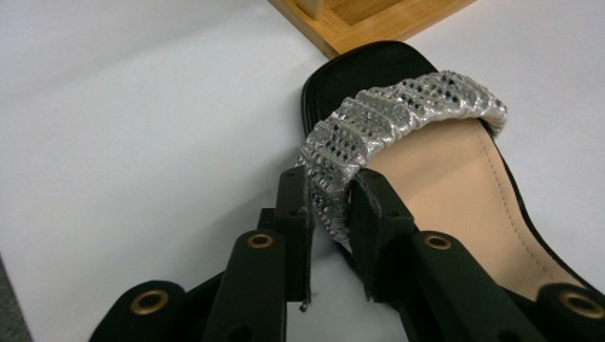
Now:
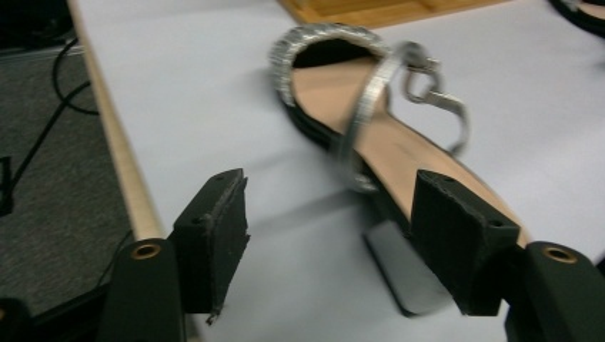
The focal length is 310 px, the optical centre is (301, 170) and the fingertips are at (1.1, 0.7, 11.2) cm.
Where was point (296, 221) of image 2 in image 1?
out of view
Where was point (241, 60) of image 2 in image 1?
[236, 150]
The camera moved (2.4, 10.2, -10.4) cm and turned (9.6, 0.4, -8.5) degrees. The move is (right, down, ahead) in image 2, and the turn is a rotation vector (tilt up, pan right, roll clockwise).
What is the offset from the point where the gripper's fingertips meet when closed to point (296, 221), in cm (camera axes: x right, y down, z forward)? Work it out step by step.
Same point in image 1: out of view, so can't triangulate
Depth by eye: about 18.3 cm
Right of the camera = (x - centre x) * depth / focal length = (296 - 301) * 18.3 / 310 = -0.3 cm
Down from the camera = (y - centre y) * depth / focal length = (221 - 170) * 18.3 / 310 = 3.0 cm
Offset = (right, down, depth) - fingertips = (-0.3, 3.0, 18.3) - (1.1, 0.7, 11.2) = (-1.4, 2.3, 7.1) cm
Is that point where the fingertips would close? no
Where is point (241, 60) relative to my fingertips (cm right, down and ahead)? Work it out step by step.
Same point in image 1: (236, 150)
Lens distortion: small
Corrected for the turn = (236, 150) rotated by (-9.6, -0.4, 8.5) degrees = (234, 192)
Disparity in y = 192 - 60 = 132 px
Pixels from centre = 192 - 170 = 22 px
Depth = (focal length * move down - pixels from centre * move ahead) / disparity = (310 * 10.2 - 22 * (-10.4)) / 132 = (3162 - (-228.8)) / 132 = 3390.8 / 132 = 25.7 cm
Right of the camera = (x - centre x) * depth / focal length = (241 - 301) * 25.7 / 310 = -5.0 cm
Down from the camera = (y - centre y) * depth / focal length = (60 - 170) * 25.7 / 310 = -9.1 cm
Offset = (right, down, depth) - fingertips = (-5.0, -9.1, 25.7) - (1.1, 0.7, 11.2) = (-6.1, -9.8, 14.5) cm
Is that point where the fingertips would close? no
